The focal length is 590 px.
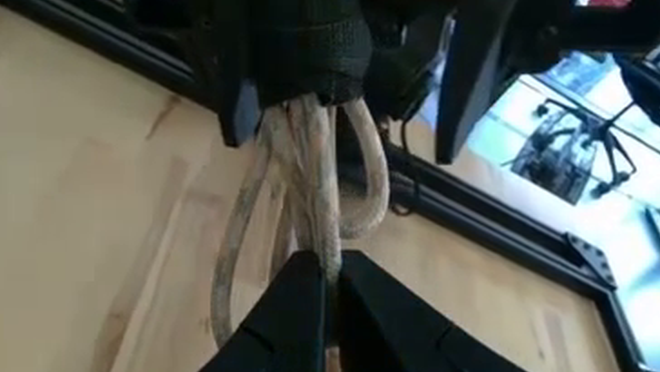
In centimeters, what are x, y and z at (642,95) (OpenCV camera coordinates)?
(145.5, -42.7, 285.6)

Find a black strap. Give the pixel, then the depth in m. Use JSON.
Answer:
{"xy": [296, 37], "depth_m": 0.098}

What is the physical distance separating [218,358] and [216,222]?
420 millimetres

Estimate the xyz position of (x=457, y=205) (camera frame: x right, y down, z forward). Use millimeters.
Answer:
(142, 22, 676)

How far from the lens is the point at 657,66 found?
2243mm

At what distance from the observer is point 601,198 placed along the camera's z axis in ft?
10.844

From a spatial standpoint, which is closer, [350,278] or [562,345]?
[350,278]

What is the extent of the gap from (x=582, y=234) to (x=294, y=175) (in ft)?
2.537

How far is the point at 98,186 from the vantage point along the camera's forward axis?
0.436 metres

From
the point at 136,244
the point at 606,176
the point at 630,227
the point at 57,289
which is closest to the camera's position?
the point at 57,289

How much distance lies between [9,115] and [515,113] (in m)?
3.061

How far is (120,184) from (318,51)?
15.19 inches

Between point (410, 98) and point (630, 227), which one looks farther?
point (630, 227)

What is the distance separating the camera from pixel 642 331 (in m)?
2.555

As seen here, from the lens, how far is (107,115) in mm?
490

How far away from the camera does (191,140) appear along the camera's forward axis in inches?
20.73

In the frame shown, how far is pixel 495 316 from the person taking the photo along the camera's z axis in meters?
0.594

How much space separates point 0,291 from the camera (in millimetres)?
342
